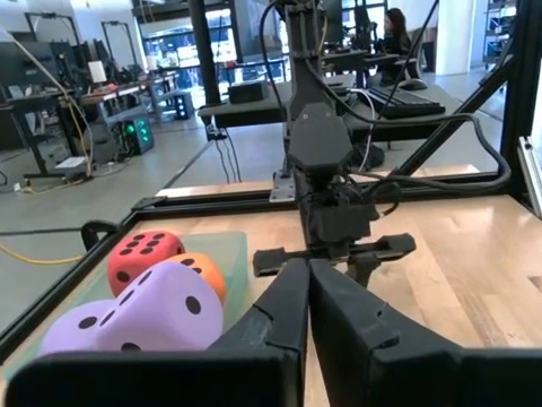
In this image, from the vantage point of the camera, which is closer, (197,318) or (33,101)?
(197,318)

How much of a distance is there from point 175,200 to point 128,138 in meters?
4.055

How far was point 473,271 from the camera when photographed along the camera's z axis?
18.69 inches

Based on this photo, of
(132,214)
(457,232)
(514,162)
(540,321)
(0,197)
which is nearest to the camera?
(540,321)

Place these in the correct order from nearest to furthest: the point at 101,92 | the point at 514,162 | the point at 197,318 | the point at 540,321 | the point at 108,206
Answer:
the point at 197,318
the point at 540,321
the point at 514,162
the point at 108,206
the point at 101,92

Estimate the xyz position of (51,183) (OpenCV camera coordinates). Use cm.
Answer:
(-237.8, -21.3, 393.7)

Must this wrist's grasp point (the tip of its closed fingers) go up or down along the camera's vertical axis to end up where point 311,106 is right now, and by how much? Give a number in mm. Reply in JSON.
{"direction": "up", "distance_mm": 122}

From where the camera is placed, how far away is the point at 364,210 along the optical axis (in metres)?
0.364

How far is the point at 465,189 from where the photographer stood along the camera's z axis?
0.665 m

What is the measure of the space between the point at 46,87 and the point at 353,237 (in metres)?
4.644

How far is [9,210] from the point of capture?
3321mm

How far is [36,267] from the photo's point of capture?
2.279 m

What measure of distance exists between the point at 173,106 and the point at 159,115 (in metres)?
0.238

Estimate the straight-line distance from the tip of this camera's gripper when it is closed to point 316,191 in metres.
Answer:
0.301

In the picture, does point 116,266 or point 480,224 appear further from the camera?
point 480,224

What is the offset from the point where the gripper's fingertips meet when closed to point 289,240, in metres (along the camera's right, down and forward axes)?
(0.021, 0.041, 0.499)

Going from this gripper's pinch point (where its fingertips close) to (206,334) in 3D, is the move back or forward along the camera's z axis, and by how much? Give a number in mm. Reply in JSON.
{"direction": "forward", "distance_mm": 186}

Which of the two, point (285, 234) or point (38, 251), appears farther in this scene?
point (38, 251)

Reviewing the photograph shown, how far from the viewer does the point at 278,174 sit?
33.18 inches

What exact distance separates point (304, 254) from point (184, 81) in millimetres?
5305

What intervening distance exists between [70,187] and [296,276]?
4.182 m

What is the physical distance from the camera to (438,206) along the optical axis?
25.77 inches

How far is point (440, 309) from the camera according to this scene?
1.375ft

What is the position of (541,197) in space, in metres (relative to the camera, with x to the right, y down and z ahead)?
(0.437, -0.010, 0.585)

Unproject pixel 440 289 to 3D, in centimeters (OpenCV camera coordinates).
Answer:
(21.1, 10.7, 45.0)

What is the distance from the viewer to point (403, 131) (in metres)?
1.023

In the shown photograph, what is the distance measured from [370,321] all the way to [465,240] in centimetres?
55.1
